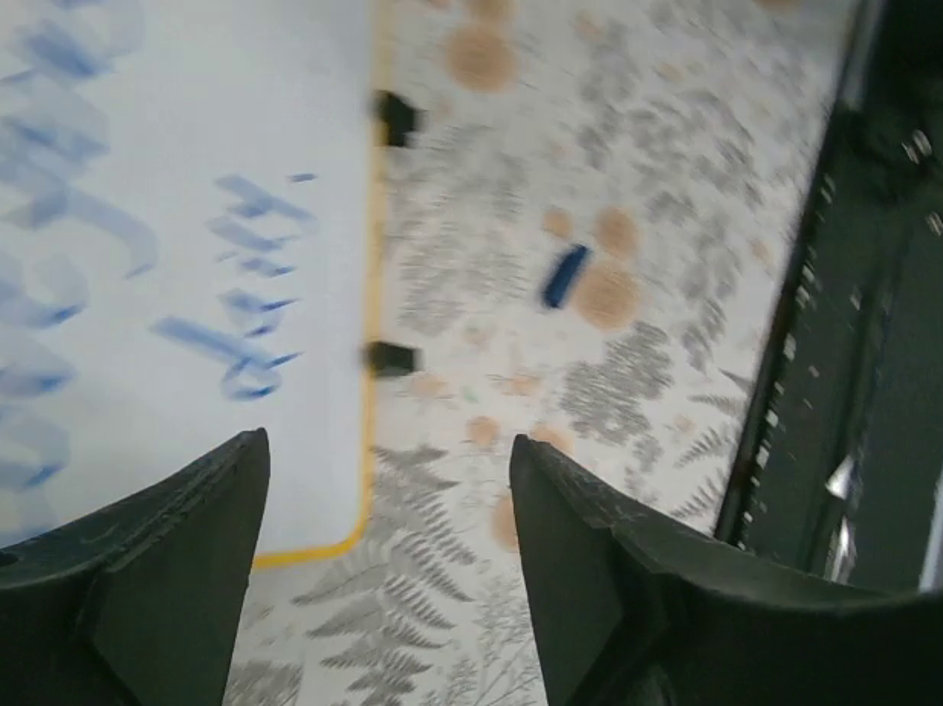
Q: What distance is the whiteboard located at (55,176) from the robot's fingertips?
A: 0.155 metres from the fingertips.
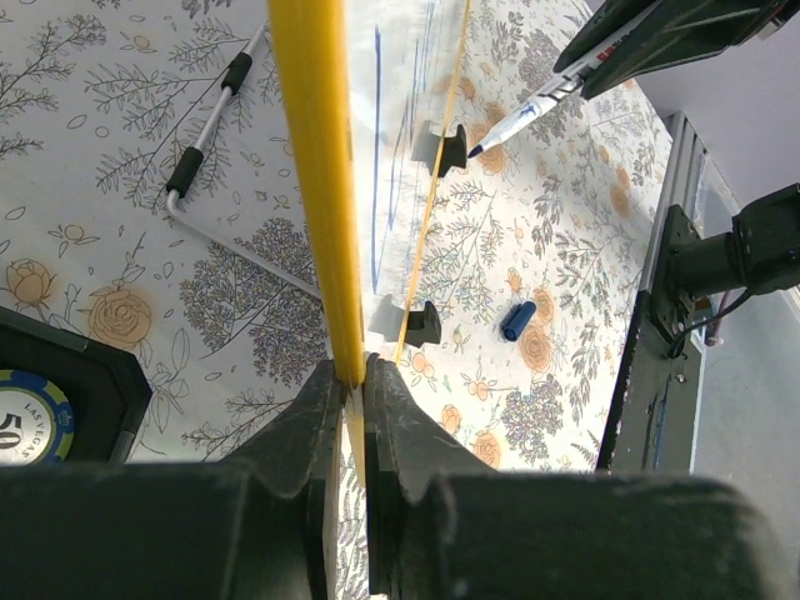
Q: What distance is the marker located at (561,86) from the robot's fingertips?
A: 0.160 metres from the fingertips.
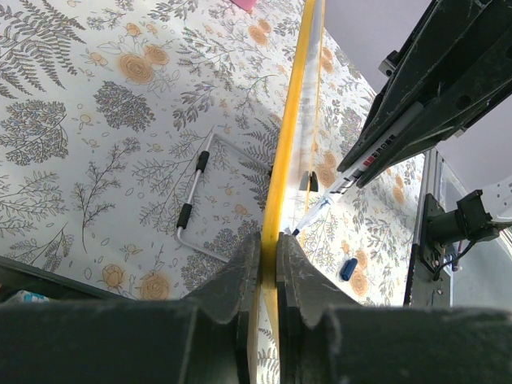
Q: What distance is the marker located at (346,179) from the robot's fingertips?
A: 0.095 metres from the fingertips.
